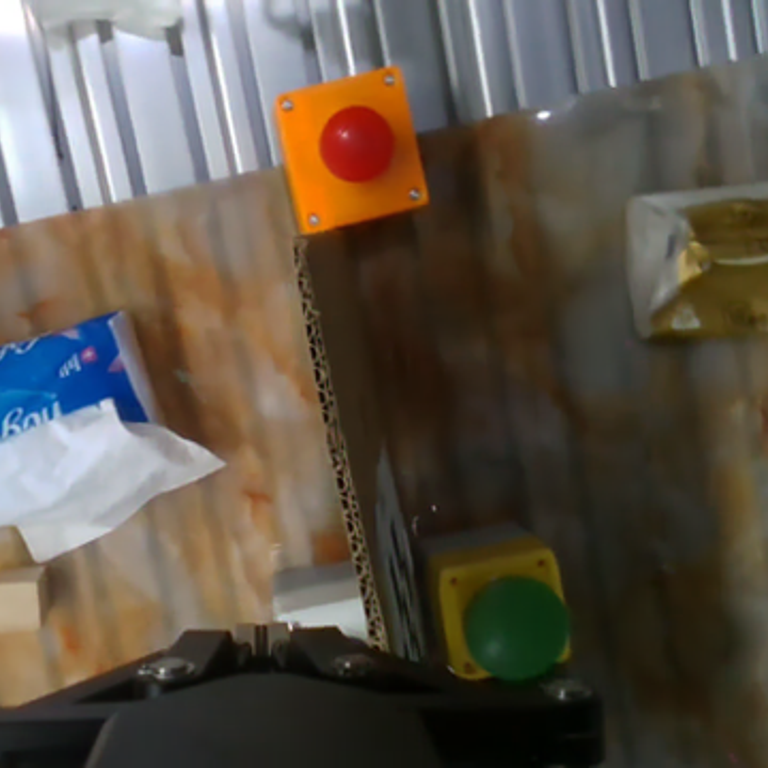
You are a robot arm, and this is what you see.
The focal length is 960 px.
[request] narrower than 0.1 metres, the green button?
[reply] Yes
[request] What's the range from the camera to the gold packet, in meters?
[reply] 0.587
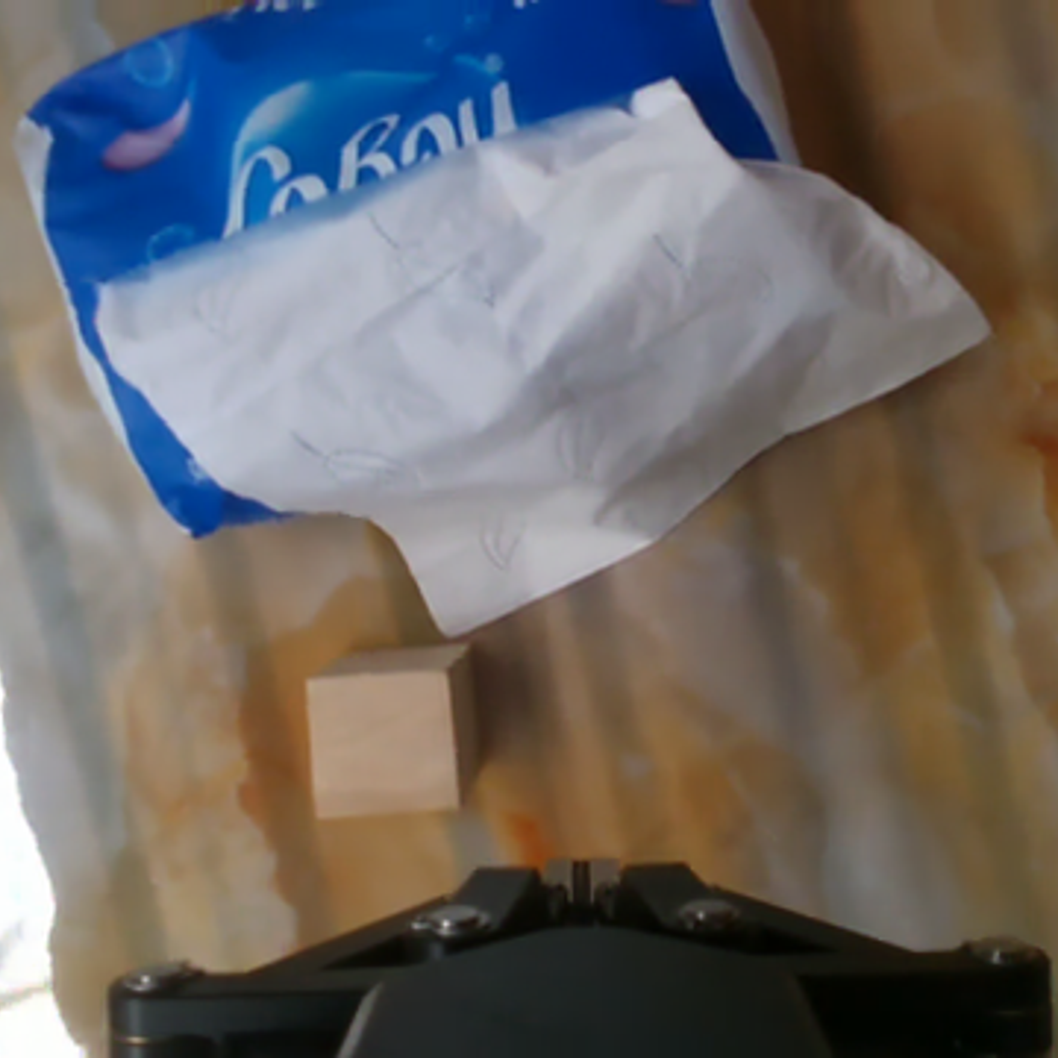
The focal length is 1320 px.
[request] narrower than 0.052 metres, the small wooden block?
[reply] Yes
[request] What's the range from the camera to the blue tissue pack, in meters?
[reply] 0.247
